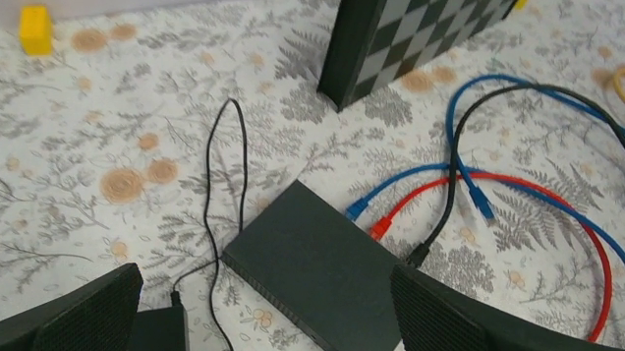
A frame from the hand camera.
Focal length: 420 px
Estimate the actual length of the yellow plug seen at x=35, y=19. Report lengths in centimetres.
5.7 centimetres.

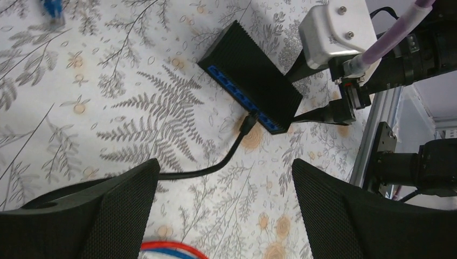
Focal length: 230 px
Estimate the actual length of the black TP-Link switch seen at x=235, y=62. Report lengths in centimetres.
14.1 centimetres.

